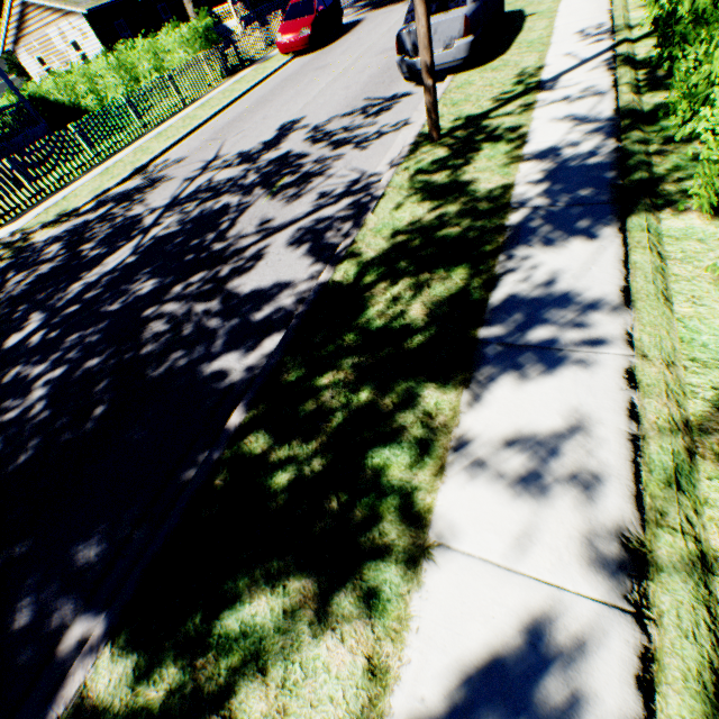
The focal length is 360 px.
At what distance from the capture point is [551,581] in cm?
207

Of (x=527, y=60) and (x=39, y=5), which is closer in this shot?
(x=527, y=60)

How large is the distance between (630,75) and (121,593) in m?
9.59

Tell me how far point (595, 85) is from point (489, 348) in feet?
19.7

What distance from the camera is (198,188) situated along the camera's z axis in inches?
333

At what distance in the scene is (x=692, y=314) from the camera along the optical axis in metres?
3.02

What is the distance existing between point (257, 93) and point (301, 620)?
55.1ft

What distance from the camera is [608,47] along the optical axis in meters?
6.96

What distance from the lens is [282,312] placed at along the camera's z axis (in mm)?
4562

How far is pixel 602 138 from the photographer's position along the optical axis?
494cm

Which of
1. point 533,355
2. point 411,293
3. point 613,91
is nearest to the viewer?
point 533,355

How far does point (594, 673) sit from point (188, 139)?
15.2m

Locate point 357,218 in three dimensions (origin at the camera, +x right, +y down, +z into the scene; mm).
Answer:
(-25, -2093, 5336)

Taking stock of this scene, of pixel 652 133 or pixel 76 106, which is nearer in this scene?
pixel 652 133

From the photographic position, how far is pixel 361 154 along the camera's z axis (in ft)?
23.5

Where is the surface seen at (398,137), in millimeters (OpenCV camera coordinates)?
(778, -4455, 7219)

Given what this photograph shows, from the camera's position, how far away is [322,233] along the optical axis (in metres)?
5.58

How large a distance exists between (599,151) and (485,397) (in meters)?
4.18

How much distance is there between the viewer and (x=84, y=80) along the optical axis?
779 inches

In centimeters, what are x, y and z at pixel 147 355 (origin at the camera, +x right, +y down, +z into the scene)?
(-279, -5, 473)

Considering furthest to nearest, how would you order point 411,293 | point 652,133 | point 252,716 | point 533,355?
point 652,133 > point 411,293 > point 533,355 > point 252,716

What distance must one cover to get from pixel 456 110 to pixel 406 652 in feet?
27.3
